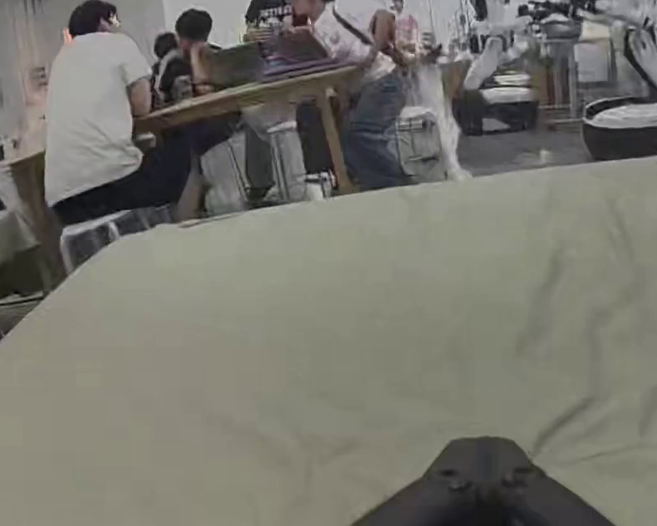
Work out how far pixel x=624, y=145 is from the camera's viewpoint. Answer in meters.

2.13

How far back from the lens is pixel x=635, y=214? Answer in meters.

0.66

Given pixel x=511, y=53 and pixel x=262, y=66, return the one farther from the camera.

pixel x=511, y=53

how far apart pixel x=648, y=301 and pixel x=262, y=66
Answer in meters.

1.95

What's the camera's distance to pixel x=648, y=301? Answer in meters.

0.45

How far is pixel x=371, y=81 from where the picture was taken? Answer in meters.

2.12

